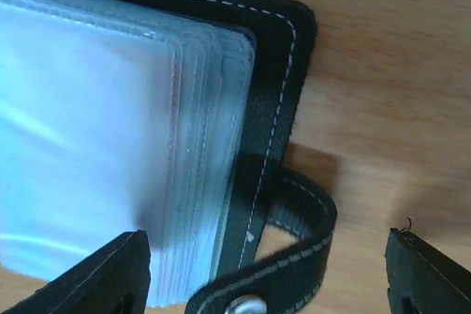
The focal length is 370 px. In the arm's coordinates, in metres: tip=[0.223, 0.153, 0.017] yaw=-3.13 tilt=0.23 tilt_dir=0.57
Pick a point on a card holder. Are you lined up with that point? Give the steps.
Card holder: pixel (247, 296)
Going straight down, the gripper lands at: (267, 250)
Error right in the image ≈ -0.001 m
Error up in the image ≈ 0.006 m, after correcting for the viewing angle (in raw pixels, the point is below the landing spot)
Image right, in the arm's axes = (cos(yaw), sin(yaw)) = (cos(-3.13), sin(-3.13)) = (-1.000, -0.012)
Image up, in the arm's axes = (-sin(yaw), cos(yaw)) = (0.012, -1.000)
Move = error right · image right + error up · image up = -0.001 · (-1.000, -0.012) + 0.006 · (0.012, -1.000) = (0.001, -0.006) m
Goal = tip + move = (0.223, 0.153) + (0.001, -0.006) = (0.224, 0.147) m
Distance to move = √(0.001² + (-0.006)²) = 0.006 m
Lined up (within 0.02 m)? 0.006 < 0.02, so yes
